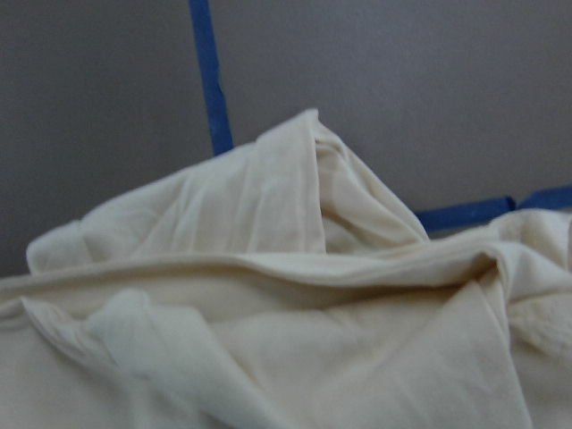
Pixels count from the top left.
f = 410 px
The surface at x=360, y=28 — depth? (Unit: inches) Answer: 8.1 inches
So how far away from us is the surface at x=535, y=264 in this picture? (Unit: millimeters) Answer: 139 millimeters
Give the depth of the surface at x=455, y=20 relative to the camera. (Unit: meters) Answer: 0.205 meters
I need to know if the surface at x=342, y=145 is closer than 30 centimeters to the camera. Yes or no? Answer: yes
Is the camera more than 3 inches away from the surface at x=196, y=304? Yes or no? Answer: yes
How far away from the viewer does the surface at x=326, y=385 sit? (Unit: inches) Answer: 5.4 inches
